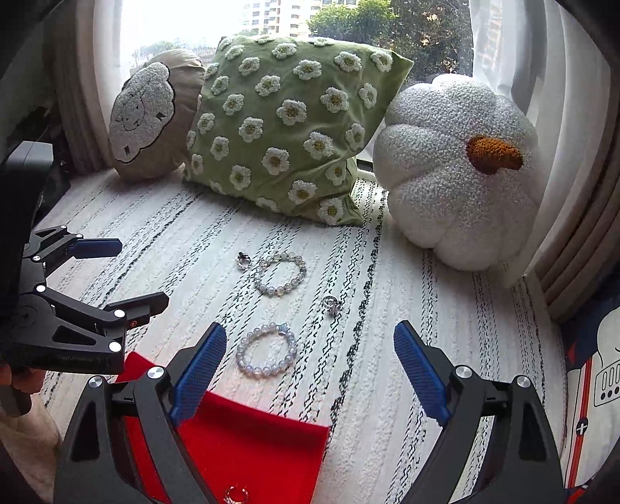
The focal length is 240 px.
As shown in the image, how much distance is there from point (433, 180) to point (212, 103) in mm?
420

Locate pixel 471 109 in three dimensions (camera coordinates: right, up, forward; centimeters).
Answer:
(24.3, 22.1, 24.2)

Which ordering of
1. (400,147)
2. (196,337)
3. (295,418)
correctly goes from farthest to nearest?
(400,147) > (196,337) > (295,418)

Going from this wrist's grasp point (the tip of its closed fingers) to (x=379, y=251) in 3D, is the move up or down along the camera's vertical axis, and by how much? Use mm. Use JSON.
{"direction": "up", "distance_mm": 46}

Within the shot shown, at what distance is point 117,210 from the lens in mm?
413

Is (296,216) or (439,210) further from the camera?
(296,216)

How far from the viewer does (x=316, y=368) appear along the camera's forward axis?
248 mm

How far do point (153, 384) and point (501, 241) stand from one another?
417 millimetres

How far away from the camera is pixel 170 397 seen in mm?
61

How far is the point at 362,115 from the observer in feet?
1.159

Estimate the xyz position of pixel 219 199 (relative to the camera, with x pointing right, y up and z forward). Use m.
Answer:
(-0.177, 0.117, 0.445)

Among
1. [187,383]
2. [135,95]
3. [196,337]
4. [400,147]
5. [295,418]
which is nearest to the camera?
[187,383]

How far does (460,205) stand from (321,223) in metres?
0.233

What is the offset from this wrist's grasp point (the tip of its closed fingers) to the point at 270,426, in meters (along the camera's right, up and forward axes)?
(-0.039, -0.133, 0.065)

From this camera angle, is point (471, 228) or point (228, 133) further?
point (228, 133)

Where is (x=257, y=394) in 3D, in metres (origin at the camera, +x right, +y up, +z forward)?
(-0.055, -0.147, 0.221)

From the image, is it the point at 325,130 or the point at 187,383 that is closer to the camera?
the point at 187,383

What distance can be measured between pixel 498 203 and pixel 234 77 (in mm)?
502

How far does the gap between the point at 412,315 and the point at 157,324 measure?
1.133 ft

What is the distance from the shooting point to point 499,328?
284 mm

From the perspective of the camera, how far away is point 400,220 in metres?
0.366

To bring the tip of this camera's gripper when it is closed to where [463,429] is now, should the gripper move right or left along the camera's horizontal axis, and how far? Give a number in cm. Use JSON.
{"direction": "right", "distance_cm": 4.3}

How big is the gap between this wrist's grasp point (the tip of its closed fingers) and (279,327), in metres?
0.158

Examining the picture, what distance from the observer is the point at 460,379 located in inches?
2.55

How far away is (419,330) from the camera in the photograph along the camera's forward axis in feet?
0.933

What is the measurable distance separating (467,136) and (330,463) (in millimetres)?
441

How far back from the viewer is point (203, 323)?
0.271 m
